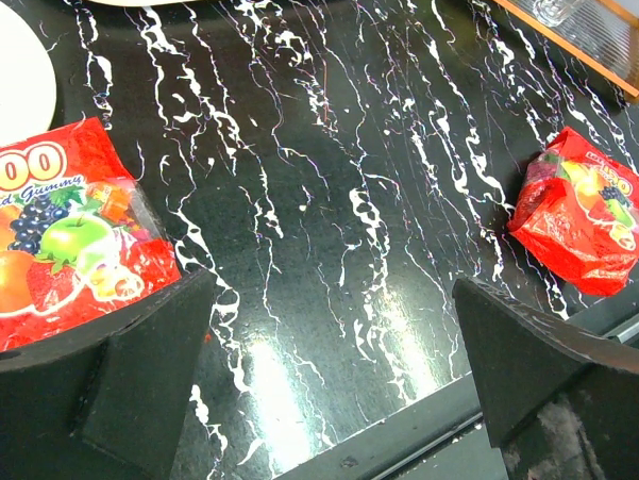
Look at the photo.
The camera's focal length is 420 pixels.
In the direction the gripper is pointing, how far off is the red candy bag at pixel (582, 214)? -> Approx. 0.212 metres.
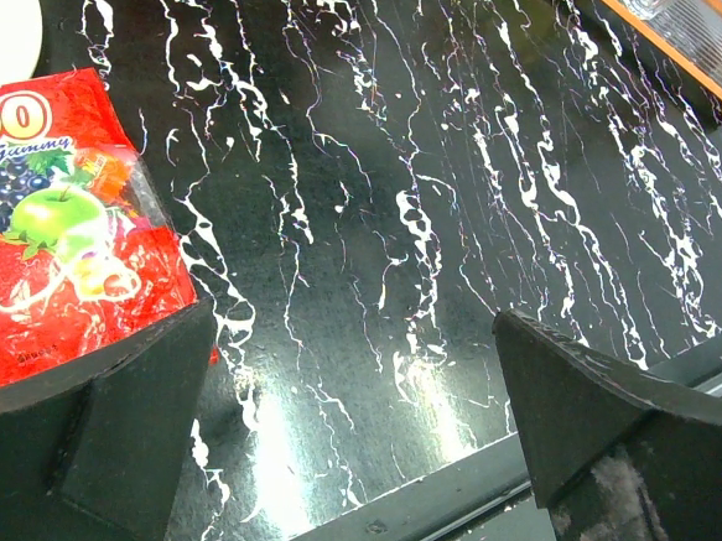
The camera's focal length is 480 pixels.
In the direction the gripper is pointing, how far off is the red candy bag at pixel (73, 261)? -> Approx. 0.055 metres.
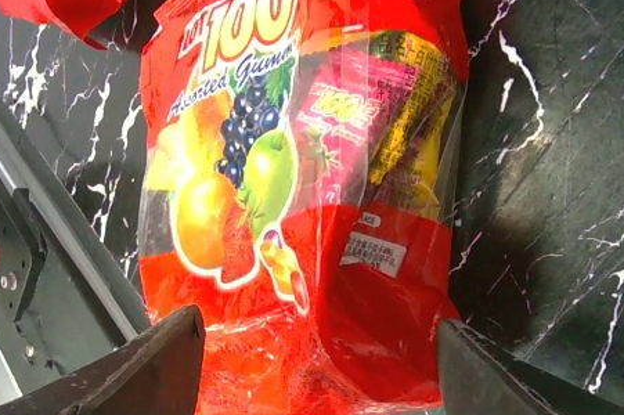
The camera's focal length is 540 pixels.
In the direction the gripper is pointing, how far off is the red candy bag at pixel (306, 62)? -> Approx. 0.061 metres.
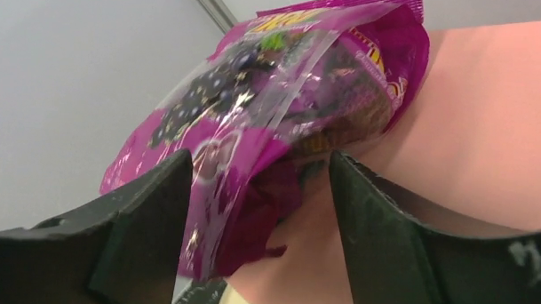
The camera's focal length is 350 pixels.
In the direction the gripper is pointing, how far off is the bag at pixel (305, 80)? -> Approx. 0.014 metres.
